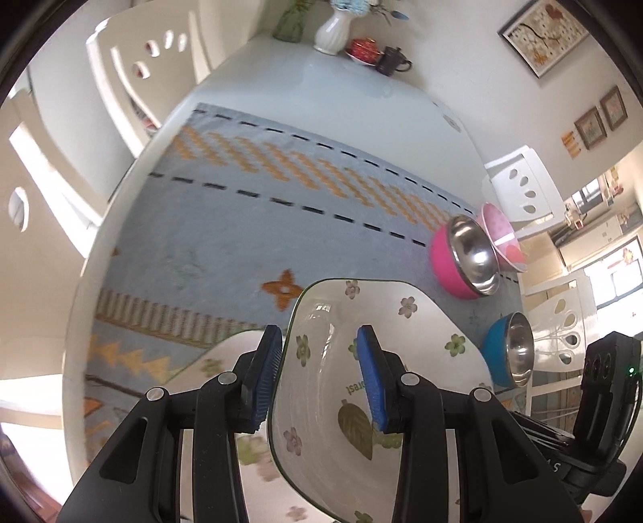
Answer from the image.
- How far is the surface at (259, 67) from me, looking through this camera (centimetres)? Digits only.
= 37.1
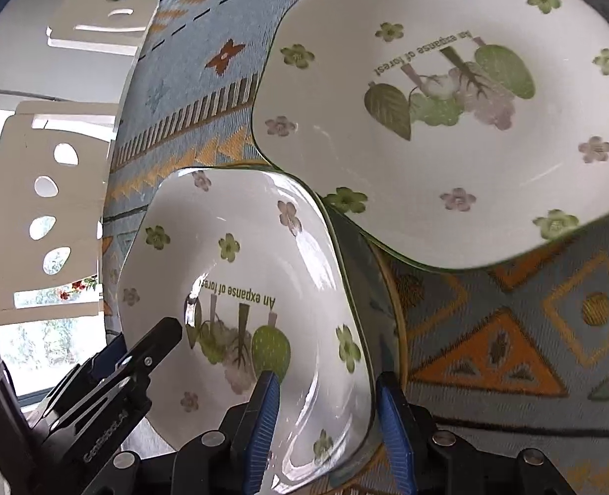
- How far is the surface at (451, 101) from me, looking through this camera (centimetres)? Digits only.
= 12.5
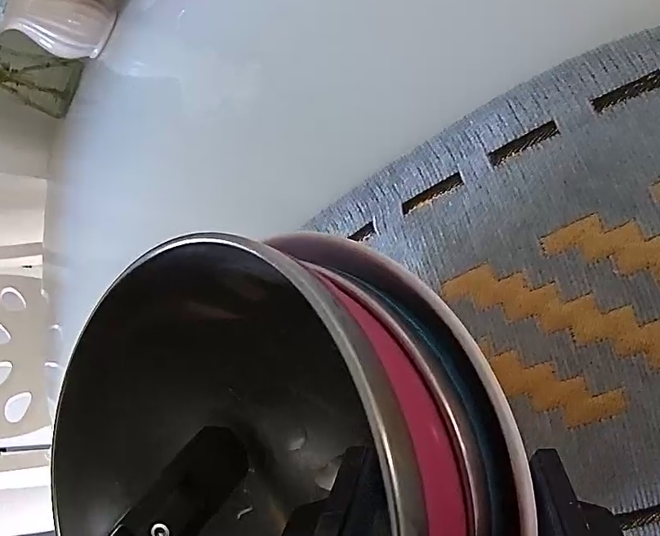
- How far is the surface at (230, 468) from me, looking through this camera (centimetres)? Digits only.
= 13.3
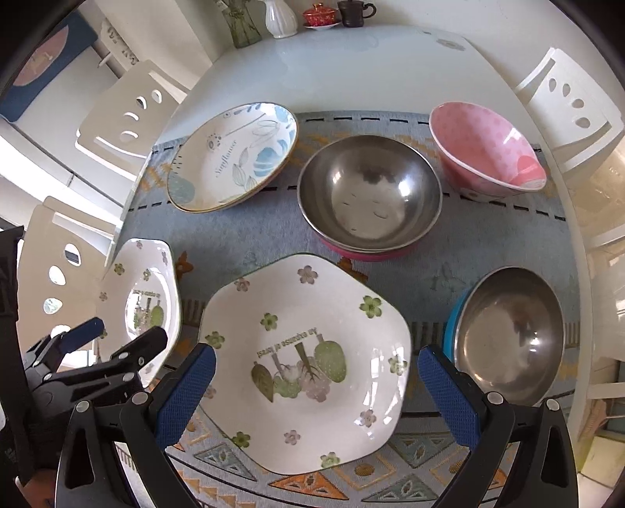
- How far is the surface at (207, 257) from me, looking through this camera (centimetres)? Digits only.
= 24.1
